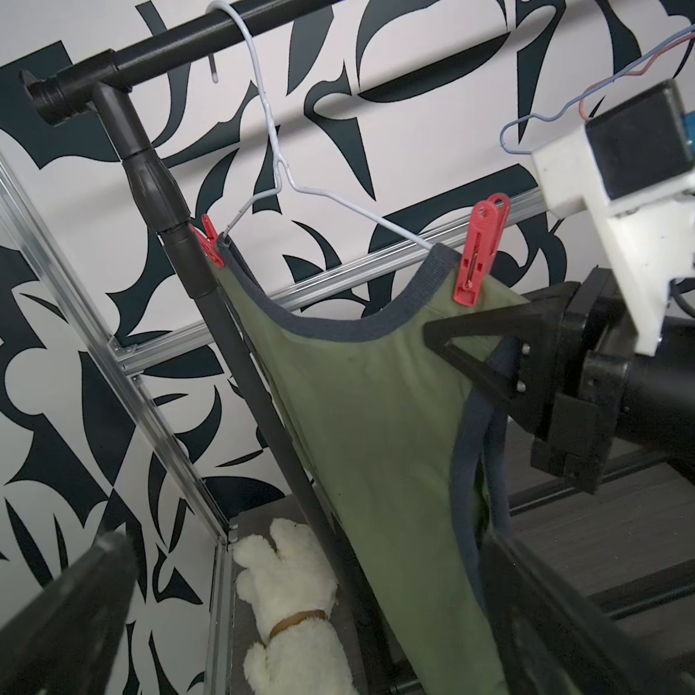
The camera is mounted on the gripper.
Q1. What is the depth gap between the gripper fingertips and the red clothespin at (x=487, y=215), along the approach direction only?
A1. approximately 14.5 centimetres

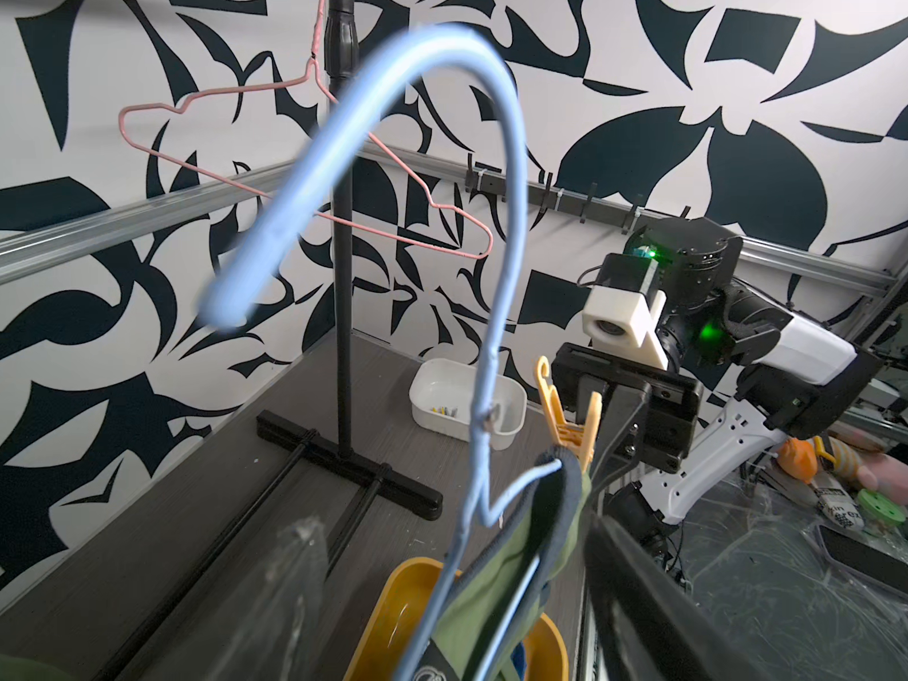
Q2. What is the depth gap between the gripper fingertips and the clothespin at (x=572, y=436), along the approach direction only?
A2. approximately 10.0 centimetres

